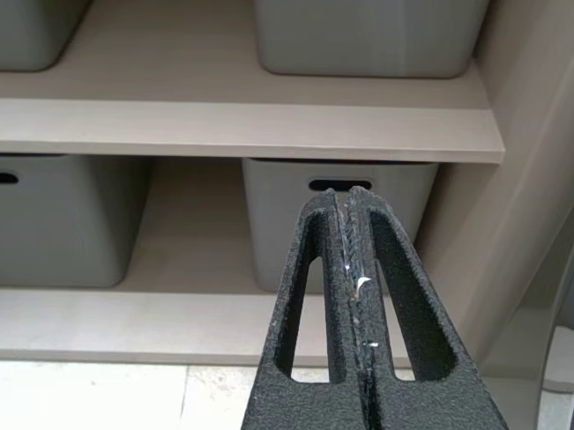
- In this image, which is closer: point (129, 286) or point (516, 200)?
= point (516, 200)
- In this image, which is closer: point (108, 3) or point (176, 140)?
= point (176, 140)
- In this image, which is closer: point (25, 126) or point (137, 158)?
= point (25, 126)
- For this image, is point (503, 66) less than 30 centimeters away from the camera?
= no
